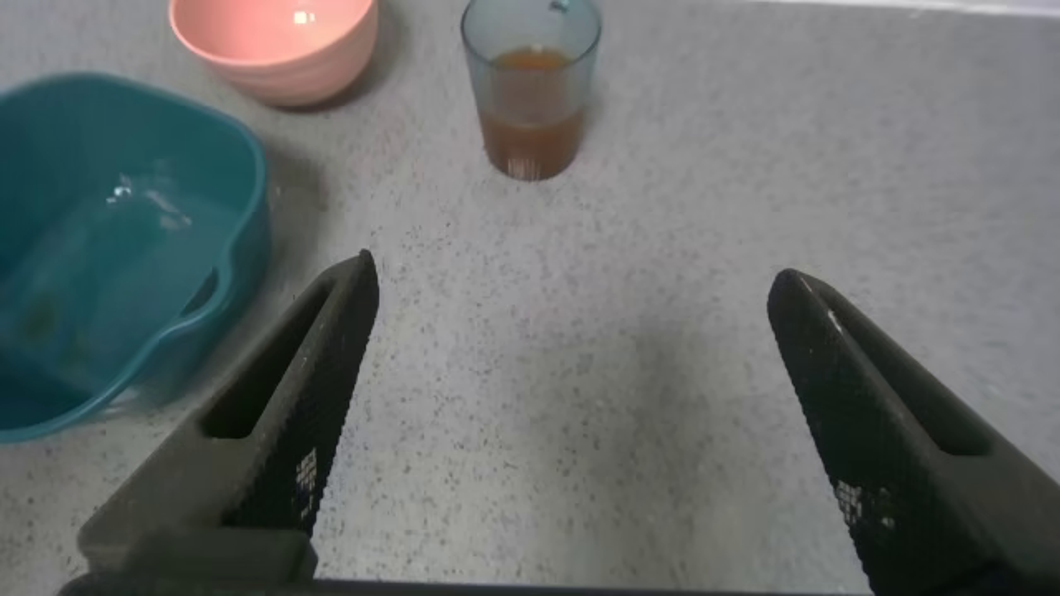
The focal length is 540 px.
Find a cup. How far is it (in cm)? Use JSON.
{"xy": [530, 83], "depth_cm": 30.8}
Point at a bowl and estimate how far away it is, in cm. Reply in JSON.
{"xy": [272, 40], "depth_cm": 44.3}
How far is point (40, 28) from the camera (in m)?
0.476
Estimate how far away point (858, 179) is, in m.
0.395
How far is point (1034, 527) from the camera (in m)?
0.065
